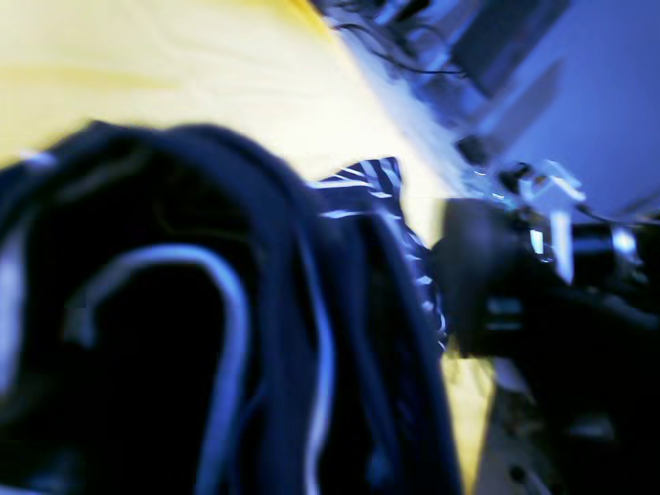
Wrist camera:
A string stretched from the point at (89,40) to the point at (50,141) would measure 10.3 cm.
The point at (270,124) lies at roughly 36.6 cm from the camera.
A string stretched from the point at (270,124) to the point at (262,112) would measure 1.5 cm.
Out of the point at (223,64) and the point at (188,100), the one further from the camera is the point at (223,64).
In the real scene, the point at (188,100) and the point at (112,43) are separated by 5.6 cm, point to point.
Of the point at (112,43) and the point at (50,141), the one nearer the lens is the point at (50,141).
